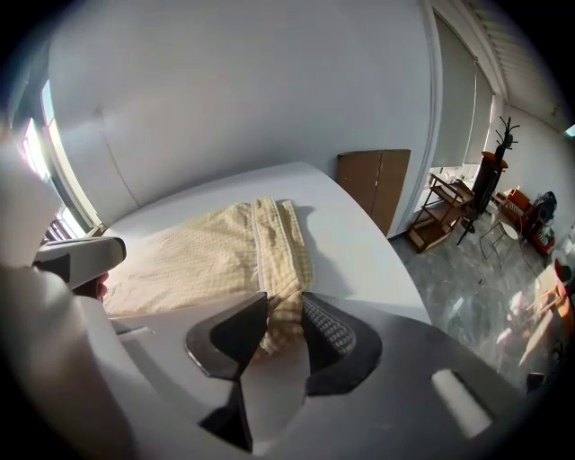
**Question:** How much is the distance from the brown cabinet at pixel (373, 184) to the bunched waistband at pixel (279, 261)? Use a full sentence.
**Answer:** The bunched waistband at pixel (279, 261) lies at a distance from the brown cabinet at pixel (373, 184) of about 0.846 m.

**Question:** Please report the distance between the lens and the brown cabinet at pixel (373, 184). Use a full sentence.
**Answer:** The camera is separated from the brown cabinet at pixel (373, 184) by 0.720 m.

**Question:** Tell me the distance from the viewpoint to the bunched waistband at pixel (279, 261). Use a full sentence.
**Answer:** Measured from the camera, the bunched waistband at pixel (279, 261) is 0.129 m away.

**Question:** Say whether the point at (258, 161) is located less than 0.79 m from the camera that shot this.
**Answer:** Yes

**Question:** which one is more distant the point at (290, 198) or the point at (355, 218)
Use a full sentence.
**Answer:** Of the point at (290, 198) and the point at (355, 218), the more distant from the viewpoint is the point at (290, 198).

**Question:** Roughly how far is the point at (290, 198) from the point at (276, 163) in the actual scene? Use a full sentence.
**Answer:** The distance separating the point at (290, 198) and the point at (276, 163) is roughly 0.376 m.

